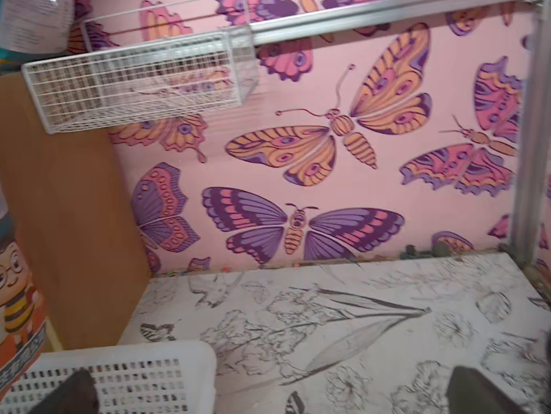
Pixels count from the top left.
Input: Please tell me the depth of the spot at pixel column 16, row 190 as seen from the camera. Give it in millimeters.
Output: Roughly 420mm.
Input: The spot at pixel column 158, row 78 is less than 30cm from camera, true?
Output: No.
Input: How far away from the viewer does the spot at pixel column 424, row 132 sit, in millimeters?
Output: Roughly 614mm.
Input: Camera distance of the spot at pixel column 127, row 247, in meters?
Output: Roughly 0.658m.
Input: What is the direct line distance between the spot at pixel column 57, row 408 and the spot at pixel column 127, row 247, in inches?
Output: Roughly 24.3in.
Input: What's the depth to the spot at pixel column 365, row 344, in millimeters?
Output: Roughly 527mm.
